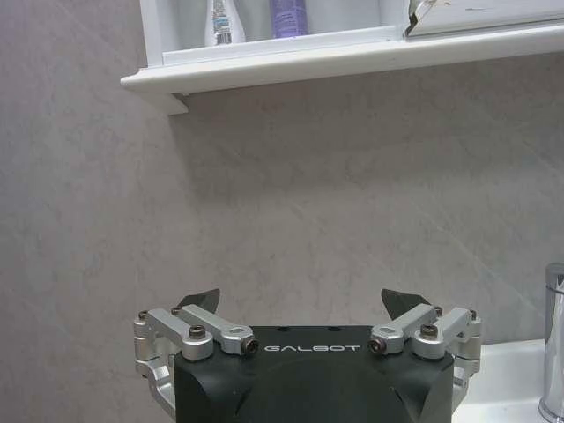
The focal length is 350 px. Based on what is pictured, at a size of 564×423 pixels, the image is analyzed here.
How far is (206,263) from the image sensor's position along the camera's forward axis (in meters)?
0.49

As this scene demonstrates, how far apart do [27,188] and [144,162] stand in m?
0.18

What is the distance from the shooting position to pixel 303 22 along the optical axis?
416mm

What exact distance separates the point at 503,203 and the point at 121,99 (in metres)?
0.55

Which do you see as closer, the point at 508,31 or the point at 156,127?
the point at 508,31

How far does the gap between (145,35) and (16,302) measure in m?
0.43

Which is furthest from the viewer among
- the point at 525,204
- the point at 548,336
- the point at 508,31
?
the point at 525,204

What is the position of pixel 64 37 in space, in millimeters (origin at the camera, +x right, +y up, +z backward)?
(-304, 249, -478)

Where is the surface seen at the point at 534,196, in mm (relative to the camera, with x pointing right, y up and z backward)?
(347, 26, -474)

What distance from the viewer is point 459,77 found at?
1.523 feet

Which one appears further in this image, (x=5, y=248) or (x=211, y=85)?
(x=5, y=248)

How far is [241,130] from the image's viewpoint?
0.48m

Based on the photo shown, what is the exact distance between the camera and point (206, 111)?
0.48 meters

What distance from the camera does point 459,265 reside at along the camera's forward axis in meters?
0.48

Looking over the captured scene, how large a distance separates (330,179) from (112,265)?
0.34 metres

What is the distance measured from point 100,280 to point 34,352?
15.2 cm

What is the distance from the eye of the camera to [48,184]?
49.4 cm

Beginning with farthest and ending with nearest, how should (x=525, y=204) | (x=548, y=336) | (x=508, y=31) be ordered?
(x=525, y=204)
(x=548, y=336)
(x=508, y=31)

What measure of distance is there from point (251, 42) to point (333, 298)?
1.125ft

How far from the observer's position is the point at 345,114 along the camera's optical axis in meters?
0.47

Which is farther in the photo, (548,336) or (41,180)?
(41,180)

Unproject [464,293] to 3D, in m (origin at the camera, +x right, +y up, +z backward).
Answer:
(0.256, -0.110, -0.487)

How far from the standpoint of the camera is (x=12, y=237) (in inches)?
19.76
